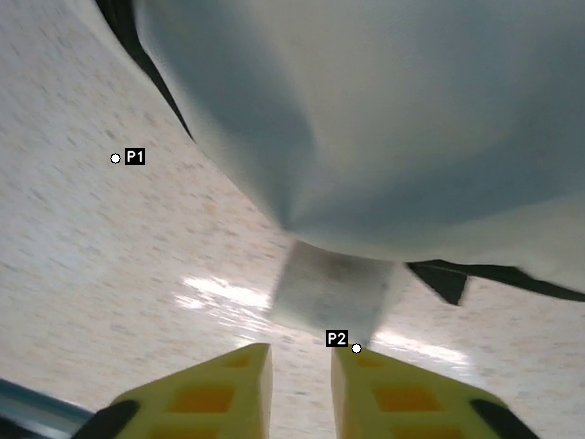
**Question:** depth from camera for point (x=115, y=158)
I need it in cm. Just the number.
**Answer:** 22

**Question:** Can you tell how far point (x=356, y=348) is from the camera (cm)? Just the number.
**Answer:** 8

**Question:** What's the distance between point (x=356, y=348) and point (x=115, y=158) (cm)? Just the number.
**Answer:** 20

